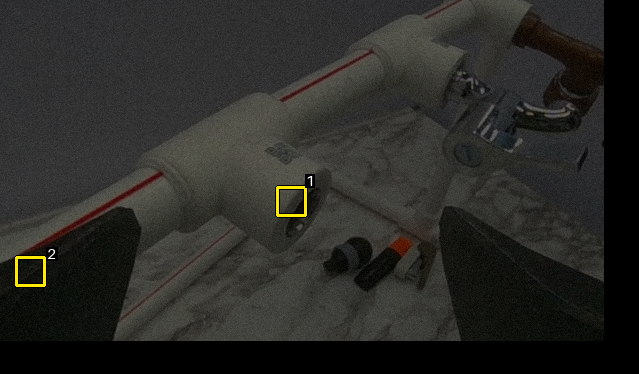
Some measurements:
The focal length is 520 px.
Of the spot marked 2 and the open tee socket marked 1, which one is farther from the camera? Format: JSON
{"value": "open tee socket marked 1"}
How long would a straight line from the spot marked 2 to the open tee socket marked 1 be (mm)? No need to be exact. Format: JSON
{"value_mm": 99}
